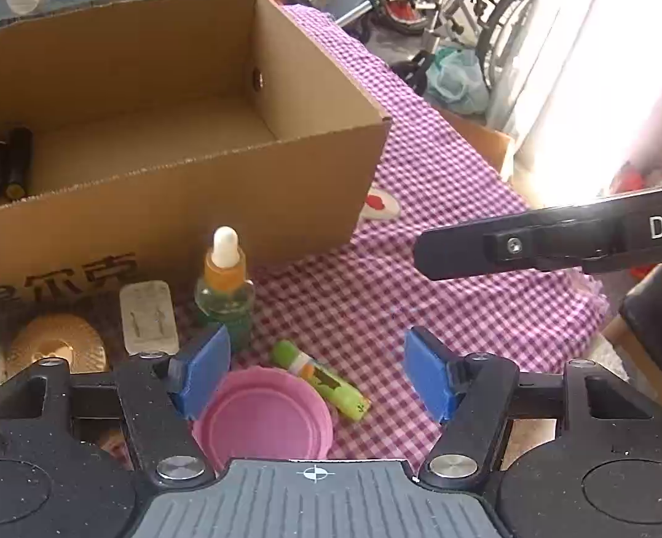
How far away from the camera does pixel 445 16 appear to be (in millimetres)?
1138

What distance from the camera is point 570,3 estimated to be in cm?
86.9

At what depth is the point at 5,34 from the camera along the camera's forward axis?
0.840ft

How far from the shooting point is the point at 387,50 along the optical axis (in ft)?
4.89

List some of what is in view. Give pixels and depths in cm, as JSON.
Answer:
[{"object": "box", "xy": [120, 214], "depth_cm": 20.4}]

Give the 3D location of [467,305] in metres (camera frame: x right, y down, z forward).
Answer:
(0.094, 0.026, 0.313)

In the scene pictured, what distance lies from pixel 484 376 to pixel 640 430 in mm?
38

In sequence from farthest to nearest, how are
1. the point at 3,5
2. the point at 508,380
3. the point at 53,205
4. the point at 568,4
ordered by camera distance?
the point at 3,5, the point at 568,4, the point at 53,205, the point at 508,380

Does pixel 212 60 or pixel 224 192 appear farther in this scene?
pixel 212 60

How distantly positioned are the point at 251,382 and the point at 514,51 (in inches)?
47.00

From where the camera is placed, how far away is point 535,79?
105.7 cm

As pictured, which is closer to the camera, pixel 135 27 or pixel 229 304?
pixel 229 304

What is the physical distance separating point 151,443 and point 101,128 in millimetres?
365

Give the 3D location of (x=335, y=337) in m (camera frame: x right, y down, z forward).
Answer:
(0.003, 0.042, 0.282)

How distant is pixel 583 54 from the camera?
36.18 inches

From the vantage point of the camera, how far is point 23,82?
11.60 inches

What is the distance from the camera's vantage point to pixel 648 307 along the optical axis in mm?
428

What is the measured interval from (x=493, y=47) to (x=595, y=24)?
35.7cm
